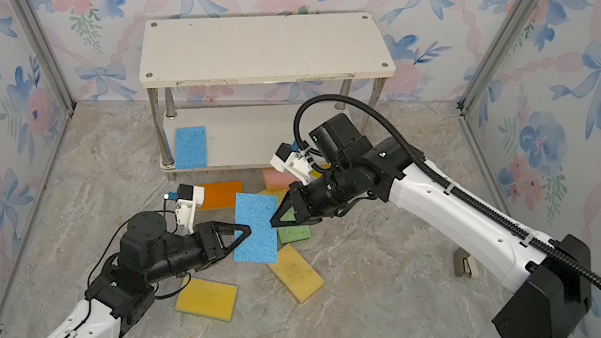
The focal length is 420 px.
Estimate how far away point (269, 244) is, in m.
0.733
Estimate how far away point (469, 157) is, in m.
1.117
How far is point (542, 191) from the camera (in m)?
0.958
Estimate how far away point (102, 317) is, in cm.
55.8
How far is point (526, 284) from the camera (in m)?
0.430
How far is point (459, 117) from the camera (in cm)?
123.4
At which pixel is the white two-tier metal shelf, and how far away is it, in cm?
(301, 45), 85.6 cm
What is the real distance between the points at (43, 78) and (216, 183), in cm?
56.3
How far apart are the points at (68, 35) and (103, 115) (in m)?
0.239
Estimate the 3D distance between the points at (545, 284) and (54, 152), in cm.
114.0
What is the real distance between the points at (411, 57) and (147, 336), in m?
0.960
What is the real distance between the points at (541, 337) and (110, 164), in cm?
94.4
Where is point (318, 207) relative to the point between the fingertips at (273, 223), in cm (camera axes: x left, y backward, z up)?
-6.9, 7.3, 3.8
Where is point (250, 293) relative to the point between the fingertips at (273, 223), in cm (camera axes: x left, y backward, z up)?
3.8, -13.3, -17.3
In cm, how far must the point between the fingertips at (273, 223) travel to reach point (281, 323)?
24.2
